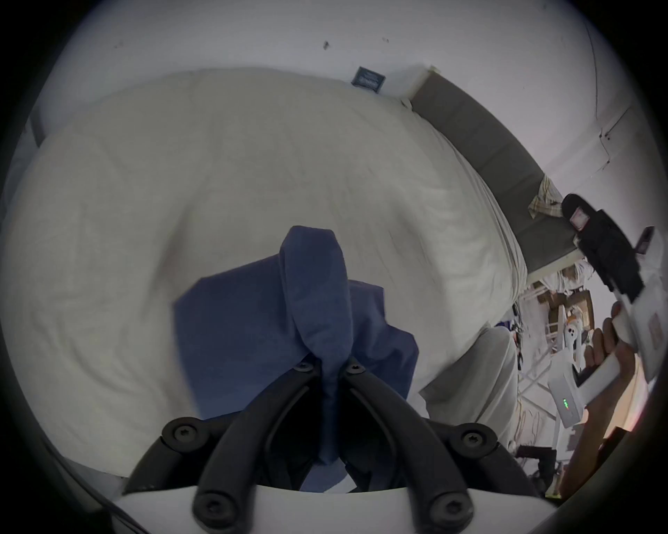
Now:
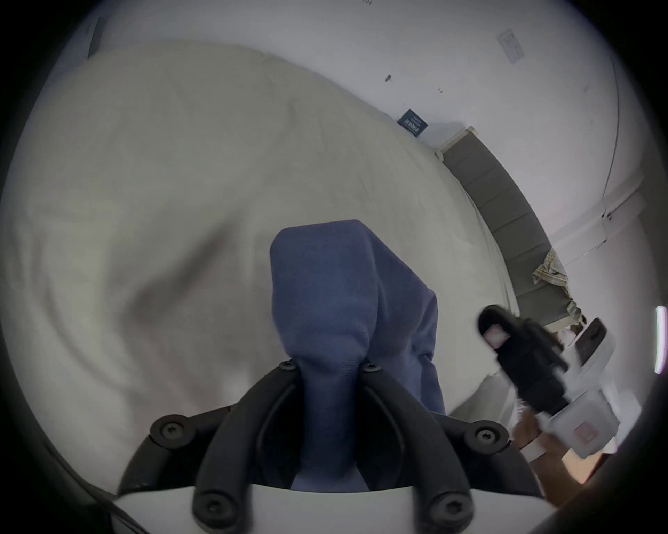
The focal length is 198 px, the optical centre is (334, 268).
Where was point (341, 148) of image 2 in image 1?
[264, 144]
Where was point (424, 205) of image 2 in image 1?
[375, 165]
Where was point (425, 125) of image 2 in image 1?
[382, 78]
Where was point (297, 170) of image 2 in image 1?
[216, 190]
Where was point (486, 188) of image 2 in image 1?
[461, 125]
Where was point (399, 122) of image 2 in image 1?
[353, 83]
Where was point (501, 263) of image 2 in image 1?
[493, 201]
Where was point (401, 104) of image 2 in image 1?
[350, 65]
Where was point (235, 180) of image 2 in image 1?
[167, 224]
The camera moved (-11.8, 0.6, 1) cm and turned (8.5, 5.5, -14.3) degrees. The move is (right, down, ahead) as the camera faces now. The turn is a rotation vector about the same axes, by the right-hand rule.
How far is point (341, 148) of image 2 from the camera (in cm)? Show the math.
Match in image 1: (264, 144)
Lens distortion: too large to triangulate
Depth by eye ≈ 32.0 cm
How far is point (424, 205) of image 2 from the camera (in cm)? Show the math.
Match in image 1: (375, 165)
Lens distortion: too large to triangulate
Depth by eye ≈ 43.0 cm
